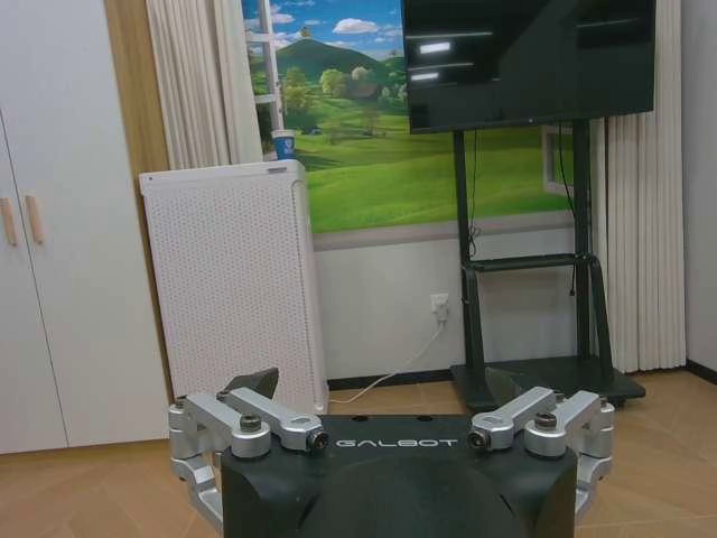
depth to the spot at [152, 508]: 1.38 m
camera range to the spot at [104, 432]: 1.65 m
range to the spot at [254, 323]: 1.61 m
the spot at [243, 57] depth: 1.82 m
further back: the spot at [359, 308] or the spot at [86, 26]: The spot at [359, 308]
